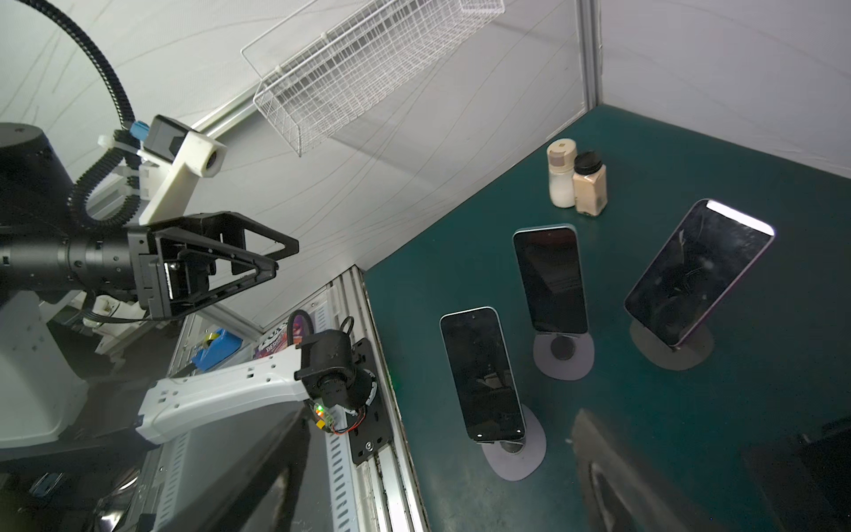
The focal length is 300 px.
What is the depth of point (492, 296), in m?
0.545
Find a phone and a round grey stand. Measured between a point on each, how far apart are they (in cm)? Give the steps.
Phone: pixel (471, 329), depth: about 34.5 cm
Round grey stand: pixel (681, 359), depth: about 37.3 cm
Gap in the image plane: about 26.7 cm
Depth gap = 37.3 - 34.5 = 2.8 cm
Total distance = sqrt(gap in the image plane^2 + depth gap^2) = sqrt(26.7^2 + 2.8^2) = 26.8 cm
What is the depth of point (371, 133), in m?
0.614
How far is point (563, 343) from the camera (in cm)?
43.8
